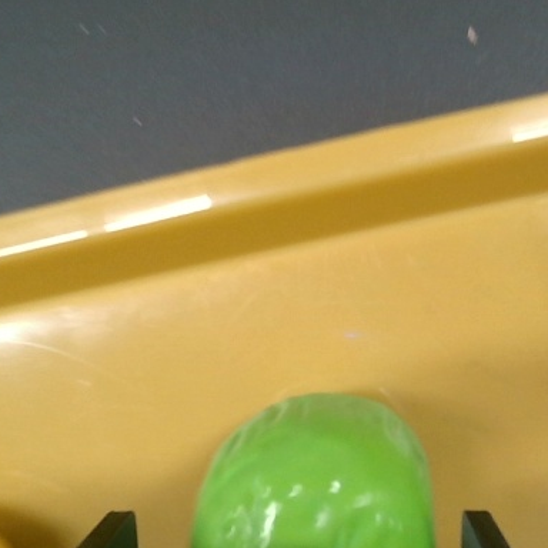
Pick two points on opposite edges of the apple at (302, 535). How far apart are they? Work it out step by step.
Physical span ≈ 5.9 cm
Endpoints: (191, 535), (434, 535)
Span in the image = 434 - 191 = 243 px
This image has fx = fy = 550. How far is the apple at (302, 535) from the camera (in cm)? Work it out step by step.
Distance = focal length · physical span / span in the image = 550 · 5.9 / 243 = 13.4 cm
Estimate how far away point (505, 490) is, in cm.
19.2
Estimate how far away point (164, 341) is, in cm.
19.8
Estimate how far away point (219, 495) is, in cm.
13.4
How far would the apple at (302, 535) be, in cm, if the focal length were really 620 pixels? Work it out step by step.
Distance = focal length · physical span / span in the image = 620 · 5.9 / 243 = 15.1 cm
